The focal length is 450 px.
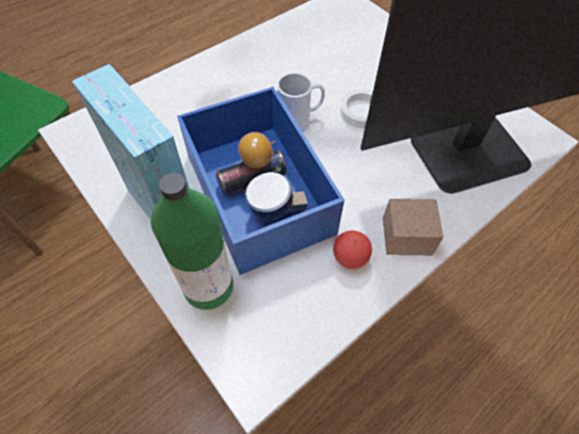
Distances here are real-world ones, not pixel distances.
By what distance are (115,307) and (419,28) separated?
1.455m

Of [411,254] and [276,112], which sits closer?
[411,254]

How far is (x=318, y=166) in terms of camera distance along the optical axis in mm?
805

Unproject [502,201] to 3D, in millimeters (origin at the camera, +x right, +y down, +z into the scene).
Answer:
(431, -34, 906)

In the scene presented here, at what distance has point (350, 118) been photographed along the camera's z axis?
99.2 cm

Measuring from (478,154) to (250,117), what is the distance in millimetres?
490

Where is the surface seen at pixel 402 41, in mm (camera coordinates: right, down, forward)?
(159, -249, 626)

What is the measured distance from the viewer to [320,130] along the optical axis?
99.8 centimetres

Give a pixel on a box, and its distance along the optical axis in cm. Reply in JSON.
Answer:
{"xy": [412, 226], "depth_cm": 78.9}

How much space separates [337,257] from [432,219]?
0.595ft

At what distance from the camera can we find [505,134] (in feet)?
3.230

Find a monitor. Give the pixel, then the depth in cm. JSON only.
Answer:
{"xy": [518, 38], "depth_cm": 70.3}

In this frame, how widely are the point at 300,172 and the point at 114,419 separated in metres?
1.090

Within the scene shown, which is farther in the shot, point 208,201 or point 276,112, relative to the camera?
point 276,112

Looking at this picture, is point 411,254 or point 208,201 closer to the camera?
point 208,201

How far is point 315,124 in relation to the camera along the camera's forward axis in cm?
100.7

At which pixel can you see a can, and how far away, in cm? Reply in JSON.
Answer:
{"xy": [269, 195], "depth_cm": 81.7}

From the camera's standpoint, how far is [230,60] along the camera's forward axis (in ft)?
3.656

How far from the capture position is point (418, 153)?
0.958 m

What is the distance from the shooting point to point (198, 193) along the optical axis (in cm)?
59.4
